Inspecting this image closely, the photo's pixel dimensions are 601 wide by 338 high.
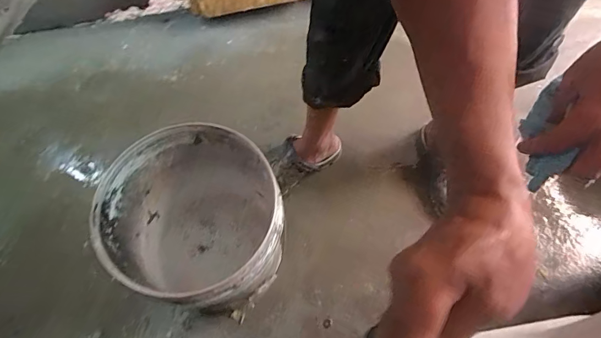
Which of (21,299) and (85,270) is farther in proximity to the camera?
(85,270)

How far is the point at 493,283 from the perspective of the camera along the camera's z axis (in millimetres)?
222

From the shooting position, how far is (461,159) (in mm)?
261

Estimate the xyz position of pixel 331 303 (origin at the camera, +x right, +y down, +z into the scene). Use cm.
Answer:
(6.7, 29.7, 86.0)

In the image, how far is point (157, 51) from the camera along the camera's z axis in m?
1.21

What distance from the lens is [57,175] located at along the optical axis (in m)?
1.07

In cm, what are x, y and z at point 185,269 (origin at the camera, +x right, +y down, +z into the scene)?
(-25.0, 21.7, 84.3)

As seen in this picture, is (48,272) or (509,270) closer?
(509,270)

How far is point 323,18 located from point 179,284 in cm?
60.2

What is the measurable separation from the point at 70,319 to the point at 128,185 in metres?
0.59

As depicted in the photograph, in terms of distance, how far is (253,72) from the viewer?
1.14 metres

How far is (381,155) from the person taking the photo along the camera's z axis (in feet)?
3.33

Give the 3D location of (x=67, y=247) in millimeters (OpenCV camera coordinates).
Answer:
(-658, 223, 1100)

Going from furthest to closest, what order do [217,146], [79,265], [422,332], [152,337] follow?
[79,265]
[152,337]
[217,146]
[422,332]

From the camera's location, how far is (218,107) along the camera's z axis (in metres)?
1.11

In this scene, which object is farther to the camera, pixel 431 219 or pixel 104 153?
pixel 104 153

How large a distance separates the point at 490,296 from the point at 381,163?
802mm

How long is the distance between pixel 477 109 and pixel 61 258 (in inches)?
46.20

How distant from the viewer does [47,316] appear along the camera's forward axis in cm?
101.9

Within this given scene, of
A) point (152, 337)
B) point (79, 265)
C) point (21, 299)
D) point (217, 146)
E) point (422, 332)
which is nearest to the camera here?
point (422, 332)

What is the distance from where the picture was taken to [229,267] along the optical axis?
831 mm

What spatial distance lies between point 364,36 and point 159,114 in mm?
683

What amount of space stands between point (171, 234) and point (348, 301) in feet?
1.37
